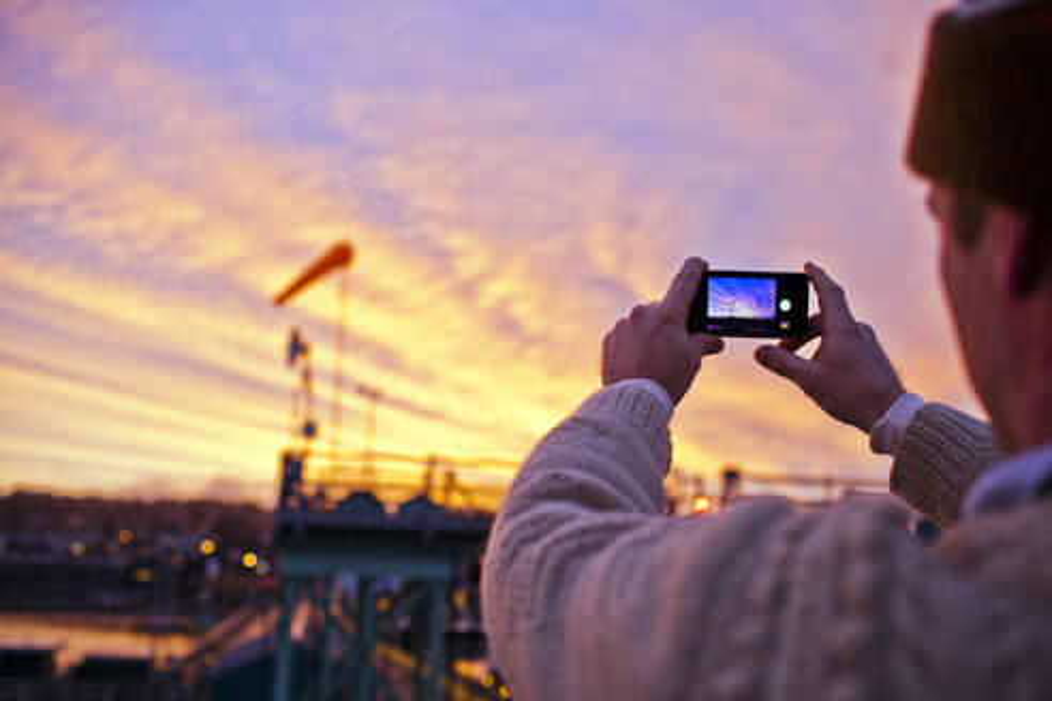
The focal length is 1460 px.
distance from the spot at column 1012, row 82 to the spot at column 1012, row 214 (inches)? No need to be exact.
Approx. 3 in
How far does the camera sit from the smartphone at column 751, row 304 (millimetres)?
Approx. 1452 mm
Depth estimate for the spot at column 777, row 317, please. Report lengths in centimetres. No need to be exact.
Approx. 147 cm
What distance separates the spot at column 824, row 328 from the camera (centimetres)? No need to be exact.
Approx. 144 cm
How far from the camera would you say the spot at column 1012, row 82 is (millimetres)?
Approx. 902 mm
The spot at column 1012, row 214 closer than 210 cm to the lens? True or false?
True
